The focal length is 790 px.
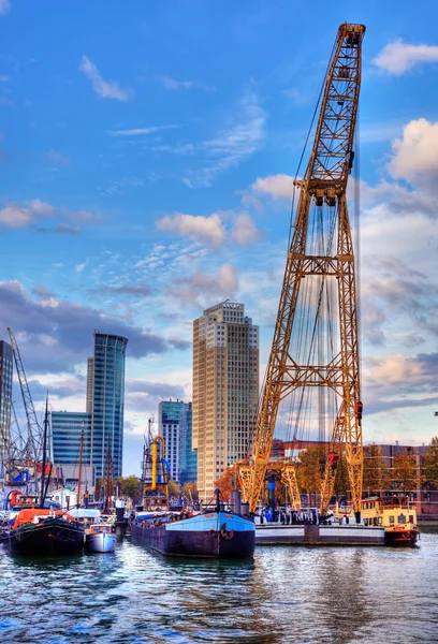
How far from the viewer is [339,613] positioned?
3509 cm

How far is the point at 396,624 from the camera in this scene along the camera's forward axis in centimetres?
3250

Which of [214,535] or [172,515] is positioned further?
[172,515]

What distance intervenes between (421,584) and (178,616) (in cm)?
1869

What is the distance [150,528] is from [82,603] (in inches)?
1419

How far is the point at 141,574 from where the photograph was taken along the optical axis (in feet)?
168

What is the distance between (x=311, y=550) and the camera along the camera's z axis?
7481 cm

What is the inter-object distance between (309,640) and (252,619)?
474 cm

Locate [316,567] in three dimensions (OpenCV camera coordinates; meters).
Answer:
(7.02, 17.73, 56.88)

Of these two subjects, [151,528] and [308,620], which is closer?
[308,620]

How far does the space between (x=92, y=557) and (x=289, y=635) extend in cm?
3811

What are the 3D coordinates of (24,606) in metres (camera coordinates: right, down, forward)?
(-9.15, 13.38, 36.94)

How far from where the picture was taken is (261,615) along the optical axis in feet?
113

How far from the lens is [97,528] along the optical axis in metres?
78.1

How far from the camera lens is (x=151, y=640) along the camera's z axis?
95.7 ft

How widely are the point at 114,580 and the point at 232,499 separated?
30.5 m

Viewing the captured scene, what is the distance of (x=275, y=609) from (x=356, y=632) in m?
6.58

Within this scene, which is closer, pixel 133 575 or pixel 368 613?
pixel 368 613

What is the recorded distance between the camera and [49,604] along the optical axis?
3744cm

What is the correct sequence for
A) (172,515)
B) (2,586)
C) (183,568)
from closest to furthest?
(2,586), (183,568), (172,515)

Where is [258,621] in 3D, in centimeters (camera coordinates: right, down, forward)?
(163, 1245, 3266)

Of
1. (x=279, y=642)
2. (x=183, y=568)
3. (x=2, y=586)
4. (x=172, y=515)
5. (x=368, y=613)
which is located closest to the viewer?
(x=279, y=642)

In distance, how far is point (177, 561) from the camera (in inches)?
2287
